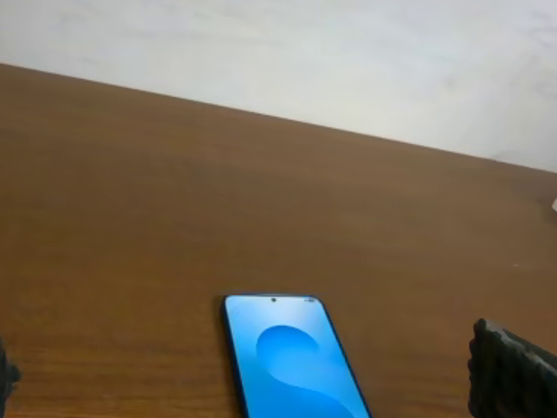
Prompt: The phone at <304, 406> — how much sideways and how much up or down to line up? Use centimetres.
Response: Move 3.6 centimetres right and 16.7 centimetres down to align with the phone at <304, 406>.

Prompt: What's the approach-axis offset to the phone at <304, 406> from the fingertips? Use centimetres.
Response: Approx. 12.4 centimetres.

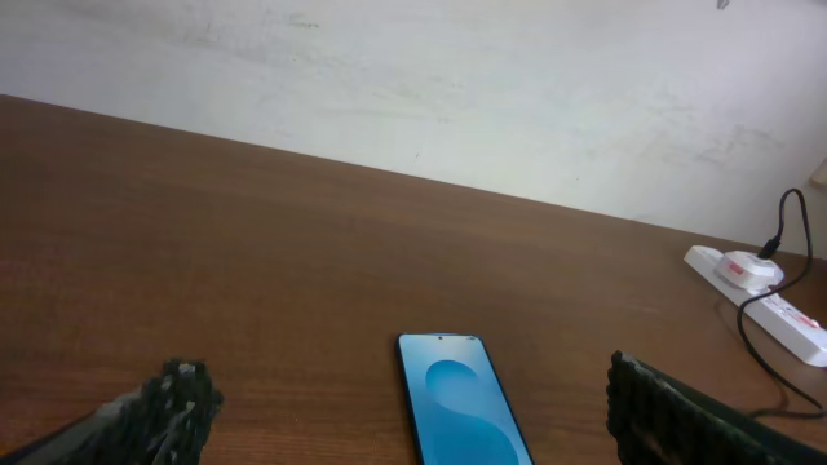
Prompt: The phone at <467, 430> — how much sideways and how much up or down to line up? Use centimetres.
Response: Move 3.6 centimetres right and 16.8 centimetres down to align with the phone at <467, 430>.

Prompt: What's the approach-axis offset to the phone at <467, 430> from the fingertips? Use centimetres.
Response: Approx. 12.2 centimetres.

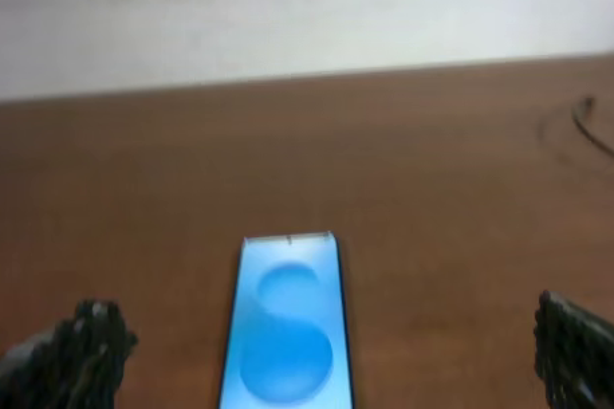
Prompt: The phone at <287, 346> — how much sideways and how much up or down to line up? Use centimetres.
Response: Move 2.9 centimetres left and 14.6 centimetres down to align with the phone at <287, 346>.

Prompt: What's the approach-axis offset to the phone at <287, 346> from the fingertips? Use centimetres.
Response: Approx. 12.4 centimetres.

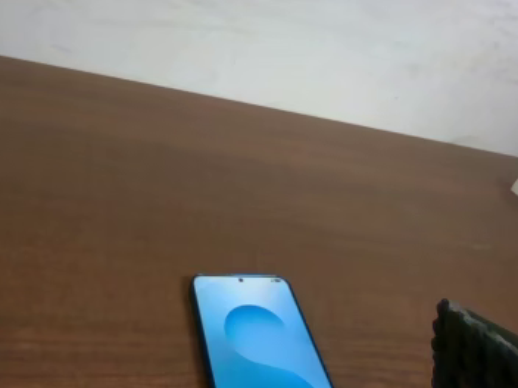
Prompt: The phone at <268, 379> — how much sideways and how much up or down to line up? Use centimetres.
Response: Move 3.3 centimetres right and 16.5 centimetres down to align with the phone at <268, 379>.

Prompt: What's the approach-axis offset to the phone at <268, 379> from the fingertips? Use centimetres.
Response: Approx. 12.6 centimetres.

